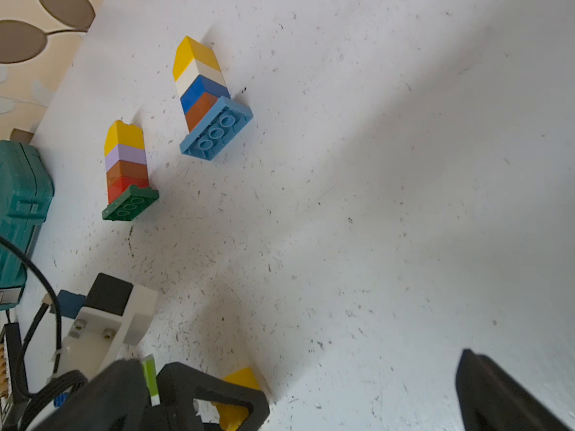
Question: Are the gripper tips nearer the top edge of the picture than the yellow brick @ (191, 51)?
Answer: No.

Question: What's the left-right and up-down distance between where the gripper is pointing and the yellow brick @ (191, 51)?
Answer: The lateral and vertical move bringing the gripper in line with the yellow brick @ (191, 51) is 0.099 metres left and 0.063 metres up.

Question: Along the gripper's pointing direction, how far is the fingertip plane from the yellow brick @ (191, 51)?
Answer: In the gripper's forward direction, the gap from the tips to the yellow brick @ (191, 51) measures 0.265 metres.

